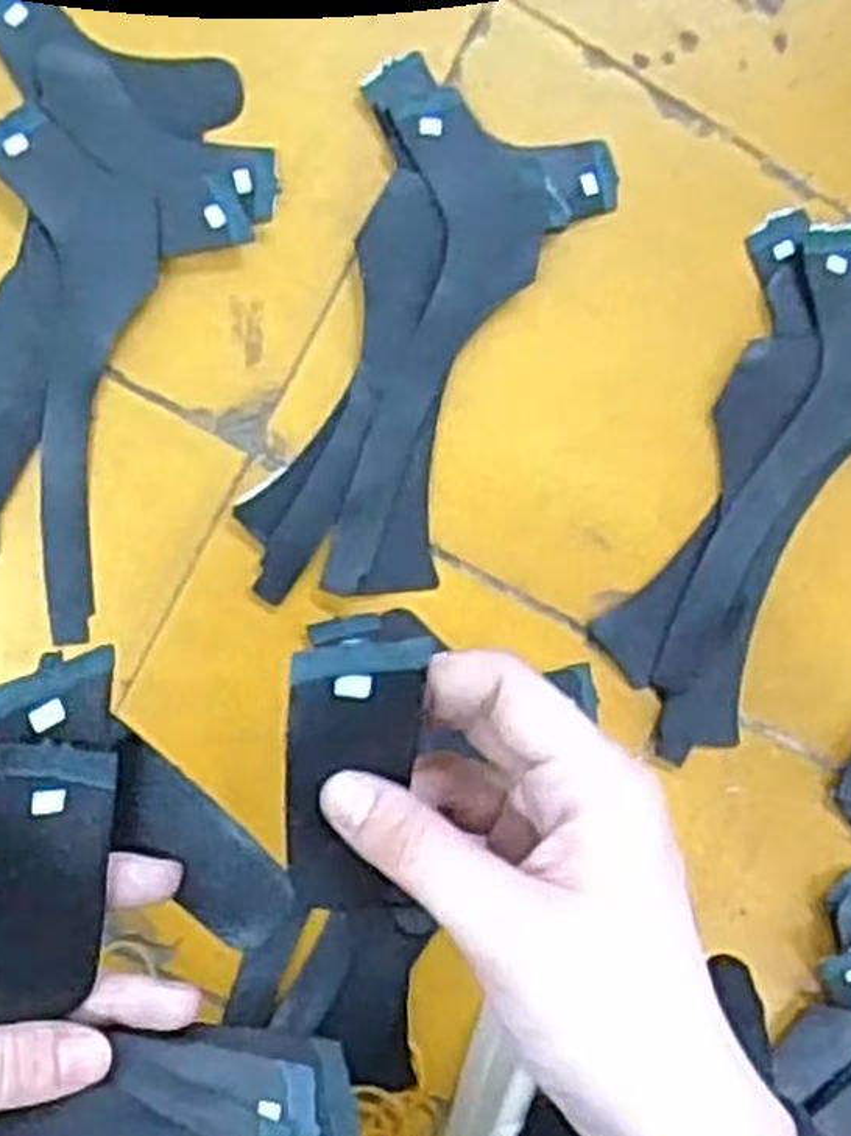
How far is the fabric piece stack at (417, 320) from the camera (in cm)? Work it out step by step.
Endpoints: (494, 135), (271, 606)
Real size ≈ 20.2 cm
Size in pixels = √((494 − 271)² + (606 − 135)²) = 521 px
Focal length ≈ 1230 px
Depth = focal length × real size / size in pixels = 1230 × 20.2 / 521 = 47.7 cm
